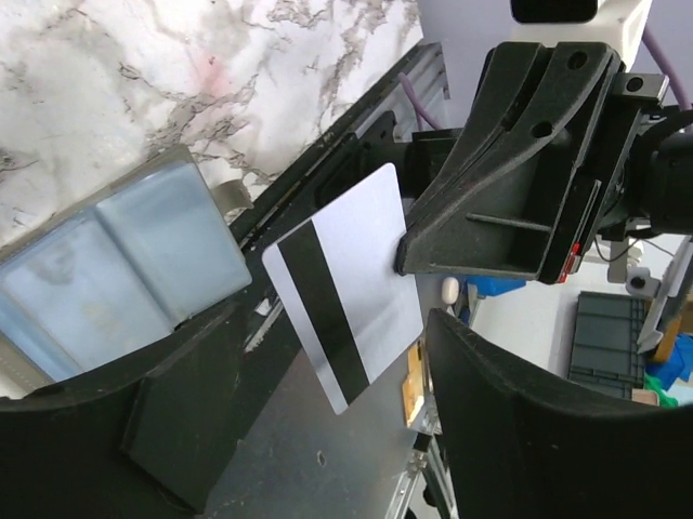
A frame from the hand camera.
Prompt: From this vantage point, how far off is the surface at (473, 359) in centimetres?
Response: 9.5 centimeters

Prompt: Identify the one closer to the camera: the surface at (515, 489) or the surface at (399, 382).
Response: The surface at (515, 489)

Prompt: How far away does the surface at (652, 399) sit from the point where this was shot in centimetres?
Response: 211.9 centimeters

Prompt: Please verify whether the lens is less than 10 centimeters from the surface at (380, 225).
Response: Nope

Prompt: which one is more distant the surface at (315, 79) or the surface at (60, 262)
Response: The surface at (315, 79)

